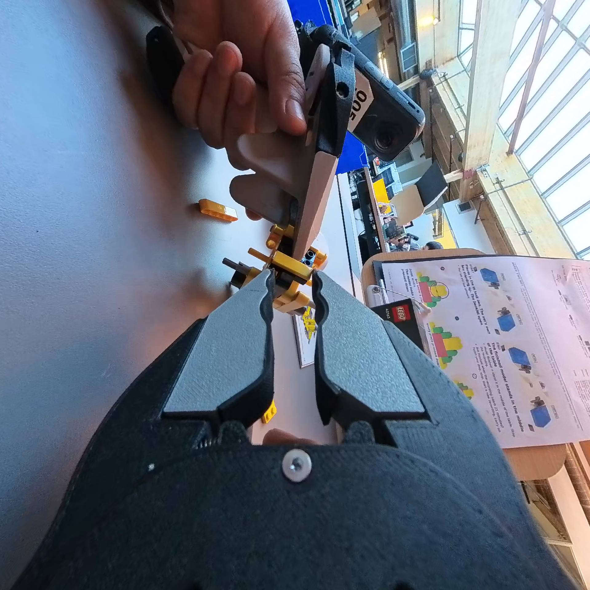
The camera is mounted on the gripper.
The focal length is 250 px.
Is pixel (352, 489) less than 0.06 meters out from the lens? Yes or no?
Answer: yes
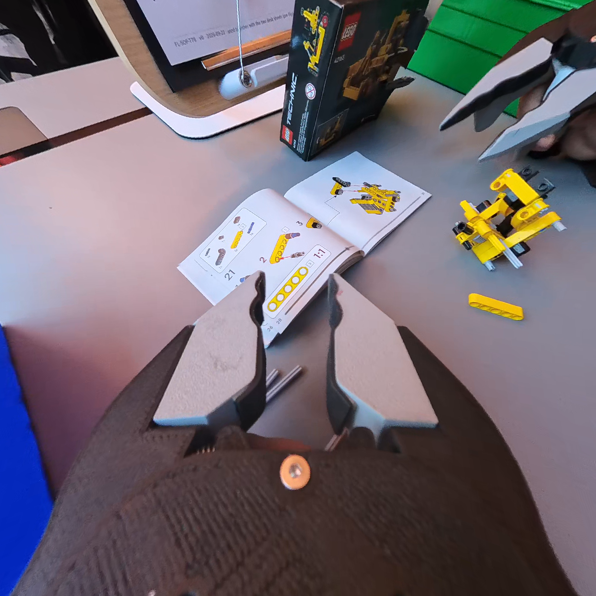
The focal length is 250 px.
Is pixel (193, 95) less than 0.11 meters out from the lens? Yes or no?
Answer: no
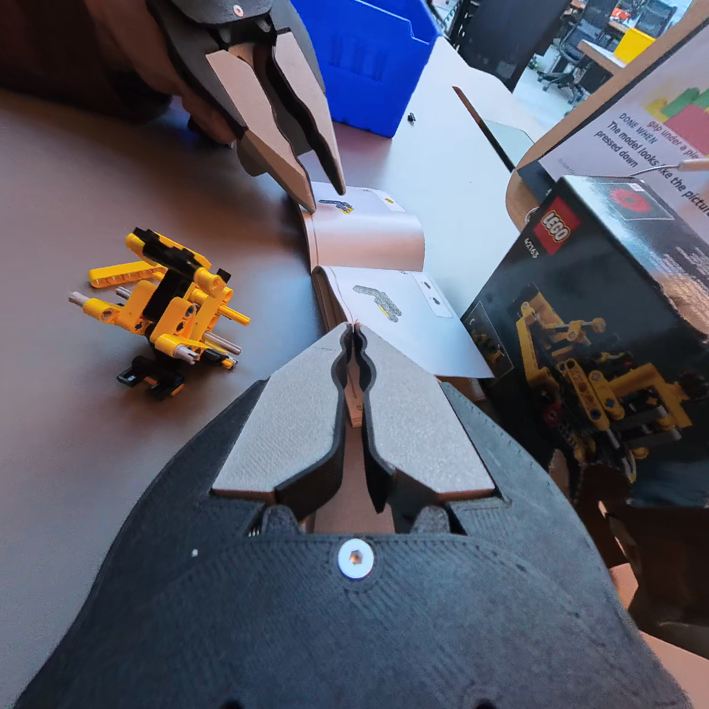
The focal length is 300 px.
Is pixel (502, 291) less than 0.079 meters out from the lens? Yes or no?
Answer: no
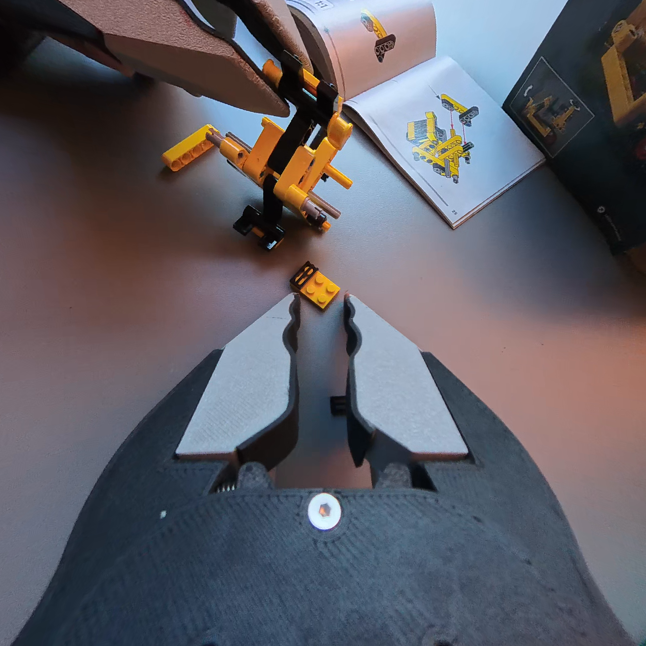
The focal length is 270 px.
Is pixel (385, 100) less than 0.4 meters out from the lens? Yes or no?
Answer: yes
